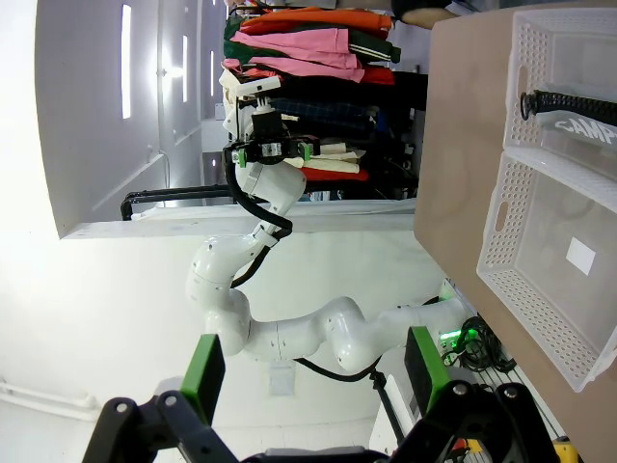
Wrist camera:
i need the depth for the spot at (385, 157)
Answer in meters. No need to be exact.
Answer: 2.67 meters
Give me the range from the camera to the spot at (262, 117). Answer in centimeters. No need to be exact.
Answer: 56 centimeters
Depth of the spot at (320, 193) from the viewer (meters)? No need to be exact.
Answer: 2.33 meters
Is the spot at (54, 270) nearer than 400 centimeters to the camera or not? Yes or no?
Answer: yes
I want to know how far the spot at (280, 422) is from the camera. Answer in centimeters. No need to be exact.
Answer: 244 centimeters
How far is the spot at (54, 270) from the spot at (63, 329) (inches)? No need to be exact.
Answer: 18 inches
